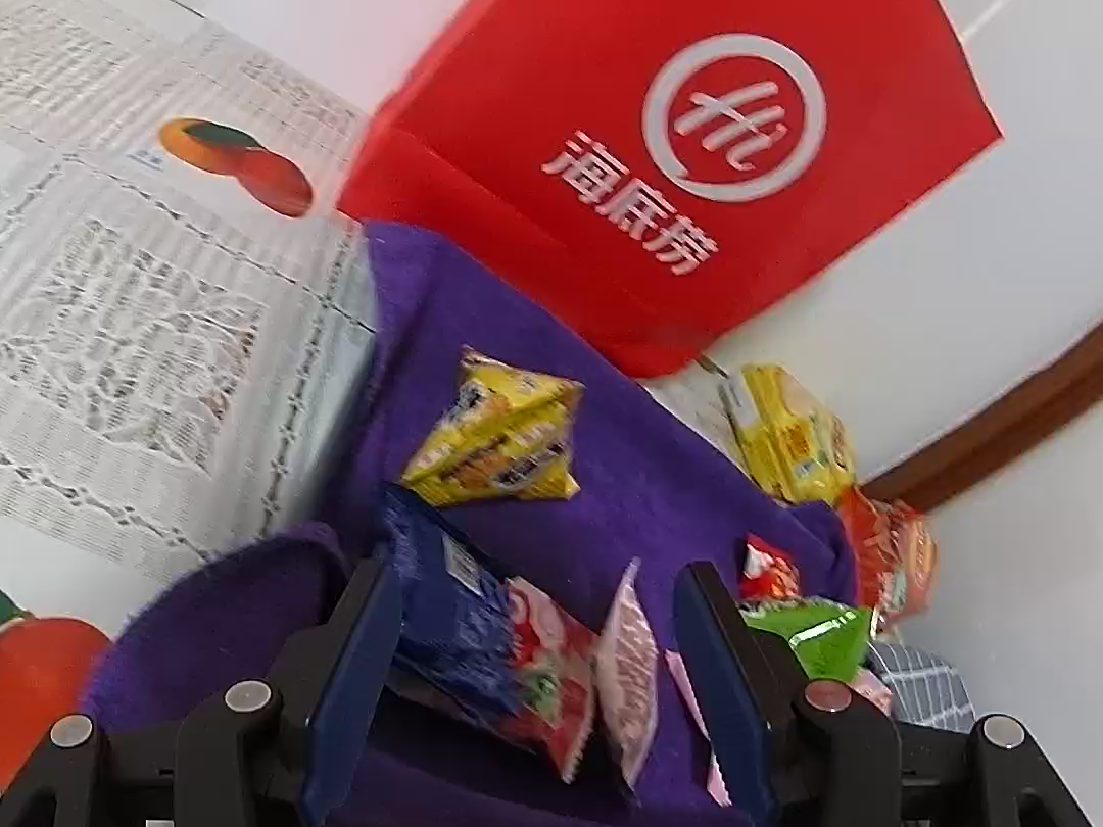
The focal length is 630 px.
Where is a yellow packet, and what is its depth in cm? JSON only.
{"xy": [505, 435], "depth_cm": 18.7}
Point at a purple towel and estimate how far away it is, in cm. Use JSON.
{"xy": [436, 790], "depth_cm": 11.9}
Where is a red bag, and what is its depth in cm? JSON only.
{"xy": [714, 70], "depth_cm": 22.5}
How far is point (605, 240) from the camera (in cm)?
29.5
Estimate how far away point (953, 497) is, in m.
0.639
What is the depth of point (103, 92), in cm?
19.8
